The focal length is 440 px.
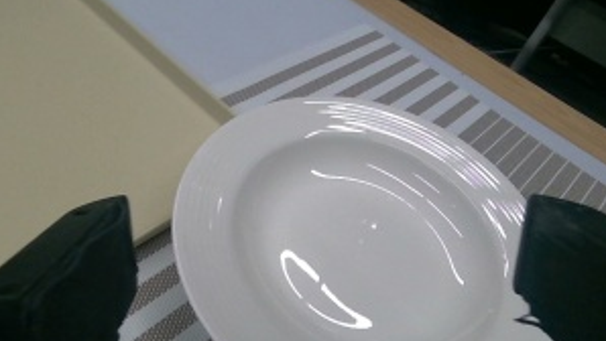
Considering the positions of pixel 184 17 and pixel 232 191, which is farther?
pixel 184 17

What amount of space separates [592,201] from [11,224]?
393 mm

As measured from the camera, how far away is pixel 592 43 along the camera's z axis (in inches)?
56.21

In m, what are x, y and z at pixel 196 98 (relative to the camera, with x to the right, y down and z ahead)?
(-0.076, -0.051, 0.313)

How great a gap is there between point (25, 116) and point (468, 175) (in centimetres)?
28.3

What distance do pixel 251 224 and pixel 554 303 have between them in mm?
176

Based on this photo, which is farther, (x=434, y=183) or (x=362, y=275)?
(x=434, y=183)

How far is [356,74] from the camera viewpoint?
1.274ft

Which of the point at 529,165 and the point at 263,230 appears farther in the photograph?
the point at 529,165

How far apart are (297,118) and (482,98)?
0.21m

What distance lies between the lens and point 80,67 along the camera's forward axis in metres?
0.31

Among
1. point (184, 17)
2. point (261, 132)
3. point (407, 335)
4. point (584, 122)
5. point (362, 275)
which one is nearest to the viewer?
point (407, 335)

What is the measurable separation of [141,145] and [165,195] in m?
0.04

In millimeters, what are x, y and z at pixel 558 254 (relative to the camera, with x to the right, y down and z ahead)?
(48, 16, 84)

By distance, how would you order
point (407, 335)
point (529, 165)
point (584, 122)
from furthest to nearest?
point (584, 122), point (529, 165), point (407, 335)

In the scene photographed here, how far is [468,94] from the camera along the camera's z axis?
0.41 m

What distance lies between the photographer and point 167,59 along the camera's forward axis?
12.72 inches

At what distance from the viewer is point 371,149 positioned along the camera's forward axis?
0.960 ft

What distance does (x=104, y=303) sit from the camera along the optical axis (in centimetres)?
7.5

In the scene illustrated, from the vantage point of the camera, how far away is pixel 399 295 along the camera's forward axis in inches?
9.52

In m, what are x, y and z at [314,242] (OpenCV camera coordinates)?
(0.006, 0.042, 0.254)

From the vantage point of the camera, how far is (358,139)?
0.29 metres

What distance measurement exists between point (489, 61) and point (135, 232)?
402 mm
